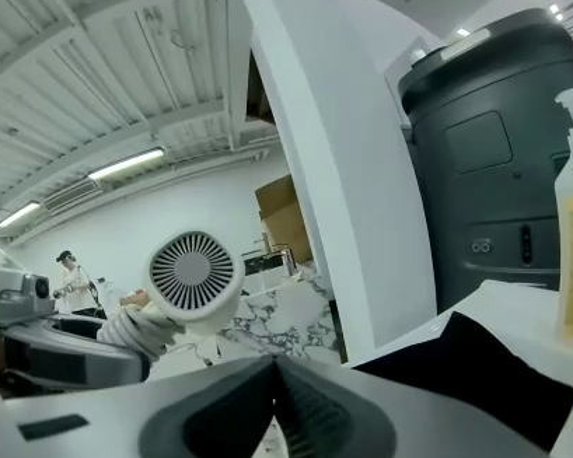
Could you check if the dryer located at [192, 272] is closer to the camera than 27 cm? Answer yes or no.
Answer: Yes.
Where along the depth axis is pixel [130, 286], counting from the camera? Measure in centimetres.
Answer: ~347.7 cm.
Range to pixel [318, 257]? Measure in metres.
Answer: ~1.502 m.
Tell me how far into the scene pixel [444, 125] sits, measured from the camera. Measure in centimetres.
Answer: ~46.9 cm.
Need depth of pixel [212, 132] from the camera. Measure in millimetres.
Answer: ~3285 mm.
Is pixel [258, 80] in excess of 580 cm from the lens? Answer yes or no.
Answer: No.
